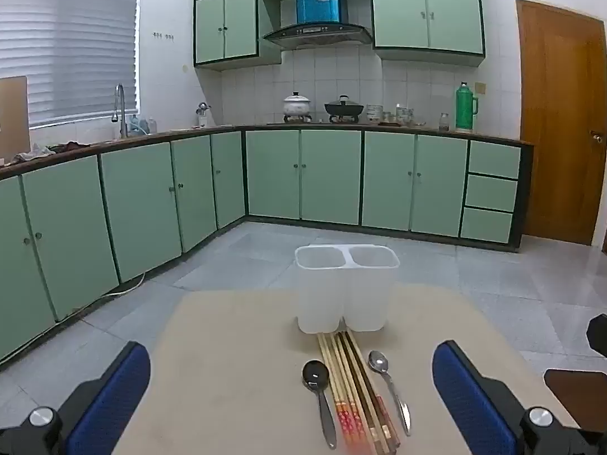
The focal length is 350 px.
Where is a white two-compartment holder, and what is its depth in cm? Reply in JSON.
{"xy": [341, 281], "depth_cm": 48.3}
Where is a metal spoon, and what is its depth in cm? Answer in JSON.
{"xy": [378, 362], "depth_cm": 44.8}
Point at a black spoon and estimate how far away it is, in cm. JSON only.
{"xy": [316, 380], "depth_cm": 41.9}
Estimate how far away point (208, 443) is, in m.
0.328
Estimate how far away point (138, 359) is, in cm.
10.2
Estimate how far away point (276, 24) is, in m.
2.559
